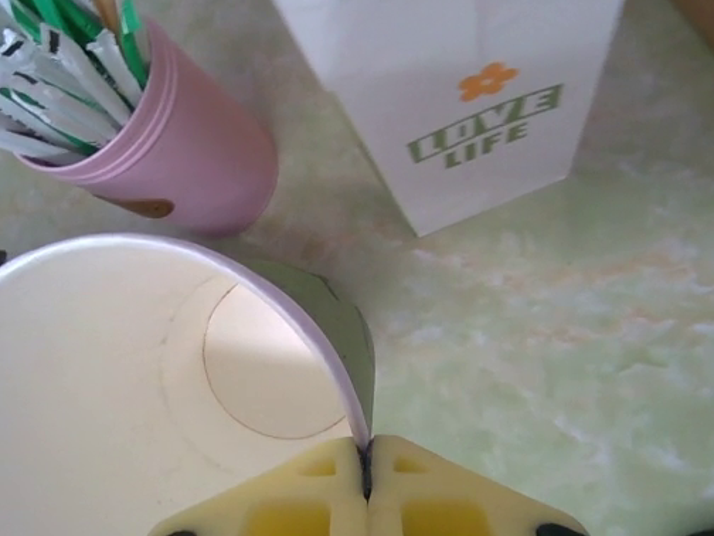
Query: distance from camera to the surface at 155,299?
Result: about 0.148 meters
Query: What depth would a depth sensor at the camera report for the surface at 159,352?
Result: about 0.165 meters
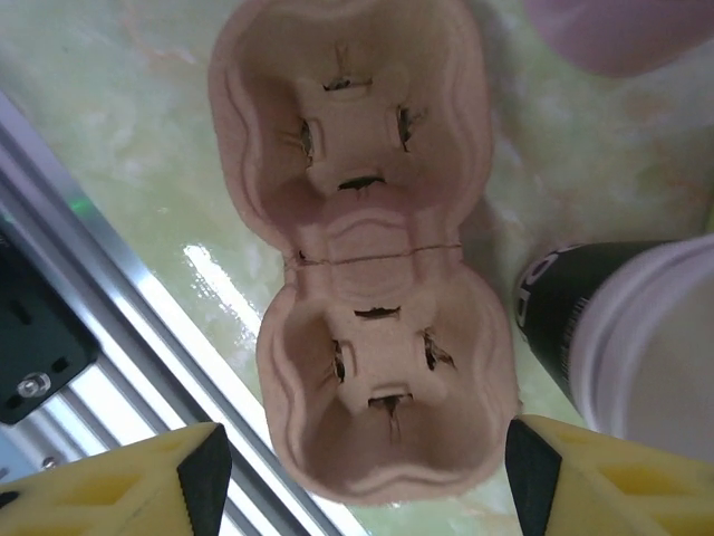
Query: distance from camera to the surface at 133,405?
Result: about 0.247 meters
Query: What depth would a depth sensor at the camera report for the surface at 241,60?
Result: about 0.168 meters
